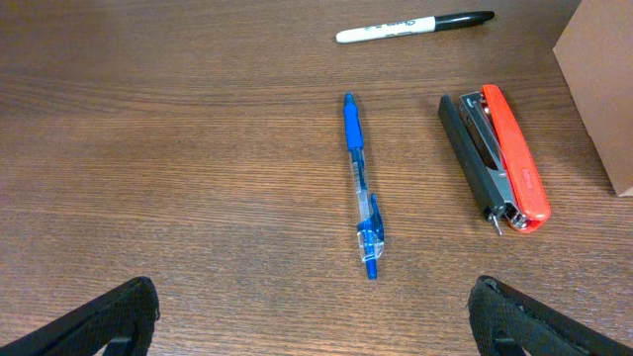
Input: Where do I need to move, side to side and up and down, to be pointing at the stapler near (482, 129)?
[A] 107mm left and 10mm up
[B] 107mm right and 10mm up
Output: [B]
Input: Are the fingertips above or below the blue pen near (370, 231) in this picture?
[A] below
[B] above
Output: [A]
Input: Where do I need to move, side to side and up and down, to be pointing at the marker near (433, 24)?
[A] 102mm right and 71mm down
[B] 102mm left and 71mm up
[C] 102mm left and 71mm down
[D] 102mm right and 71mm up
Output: [D]
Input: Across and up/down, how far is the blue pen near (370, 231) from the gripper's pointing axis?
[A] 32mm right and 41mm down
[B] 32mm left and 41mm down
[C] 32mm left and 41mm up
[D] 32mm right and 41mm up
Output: [A]
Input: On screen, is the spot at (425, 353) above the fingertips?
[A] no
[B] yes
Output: [A]
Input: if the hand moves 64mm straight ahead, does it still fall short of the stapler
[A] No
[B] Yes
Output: [B]
